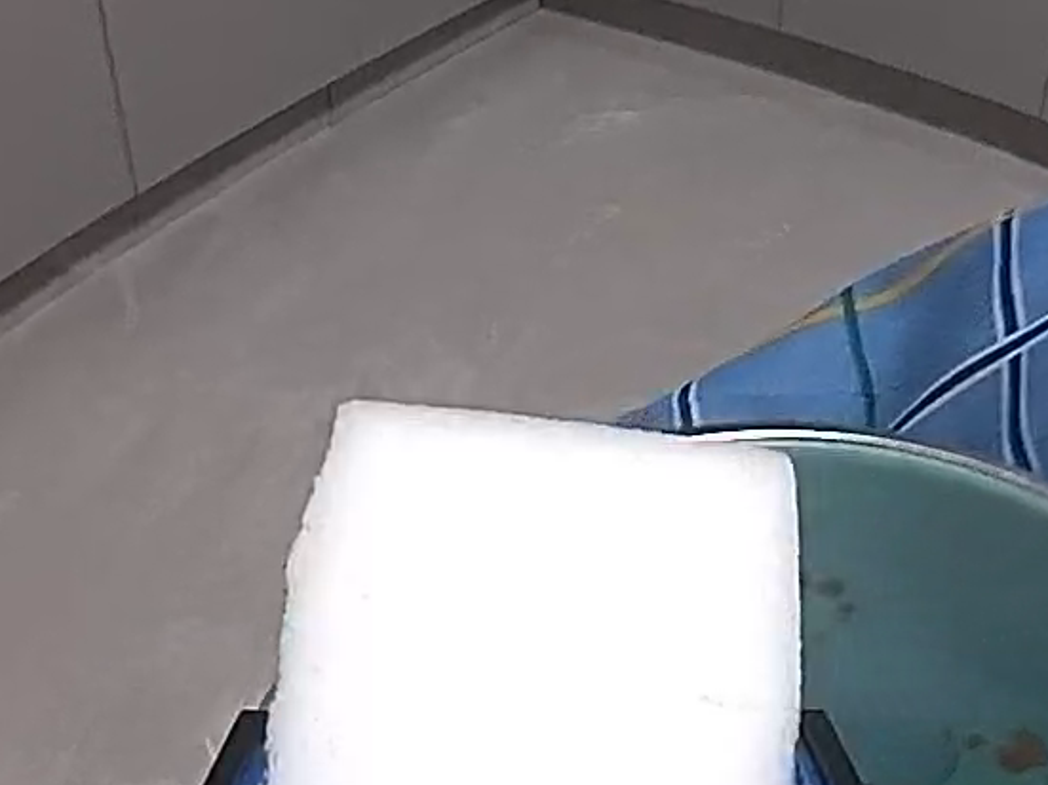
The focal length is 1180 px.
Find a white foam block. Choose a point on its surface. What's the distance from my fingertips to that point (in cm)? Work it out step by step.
Where the fingertips would meet: at (525, 756), depth: about 13.1 cm
White foam block: at (541, 630), depth: about 11.5 cm
Forward = object depth - fingertip depth = 11.5 - 13.1 = -1.6 cm
Right of the fingertips: about 0.2 cm
Down from the fingertips: about -1.7 cm
Straight-line distance = sqrt(forward^2 + right^2 + down^2) = sqrt((-1.6)^2 + 0.2^2 + (-1.7)^2) = 2.3 cm
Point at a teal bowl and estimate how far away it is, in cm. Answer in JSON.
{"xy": [1026, 681], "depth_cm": 26.9}
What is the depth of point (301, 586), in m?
0.119
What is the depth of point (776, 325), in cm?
127.3
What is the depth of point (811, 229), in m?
1.411
